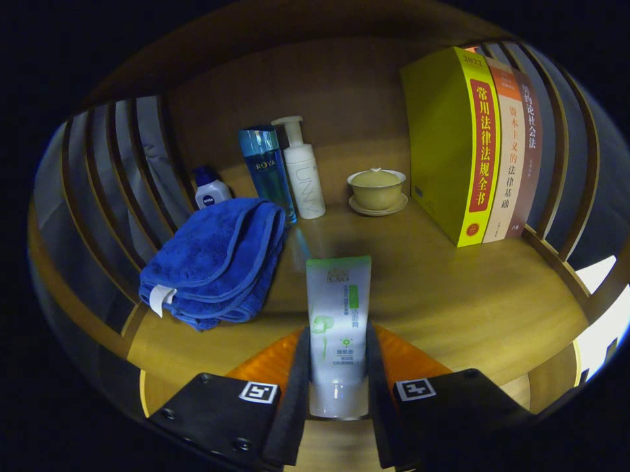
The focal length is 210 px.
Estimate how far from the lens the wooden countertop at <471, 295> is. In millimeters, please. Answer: 159 millimetres or so.
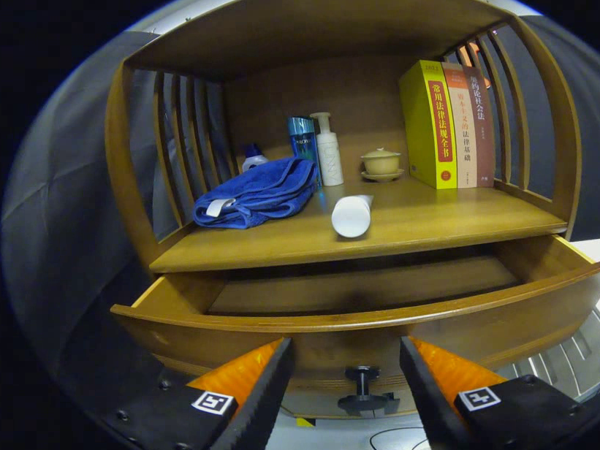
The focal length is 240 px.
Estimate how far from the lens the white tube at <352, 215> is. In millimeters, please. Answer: 222 millimetres or so.
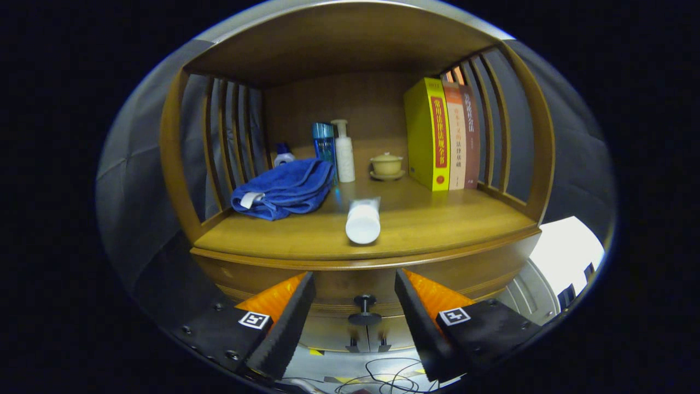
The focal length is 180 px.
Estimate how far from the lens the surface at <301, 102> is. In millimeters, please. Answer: 444 millimetres or so.
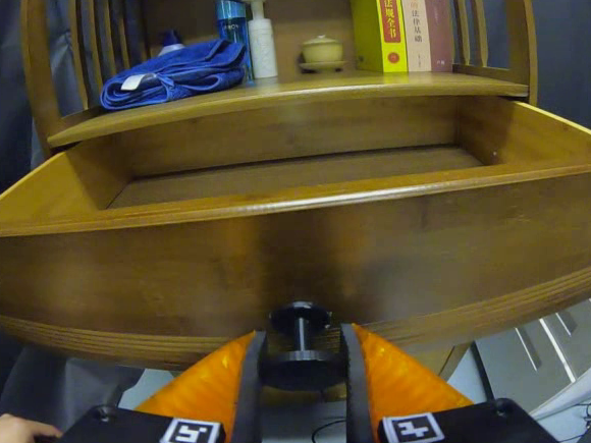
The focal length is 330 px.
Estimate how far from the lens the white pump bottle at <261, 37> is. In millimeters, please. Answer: 584 millimetres or so.
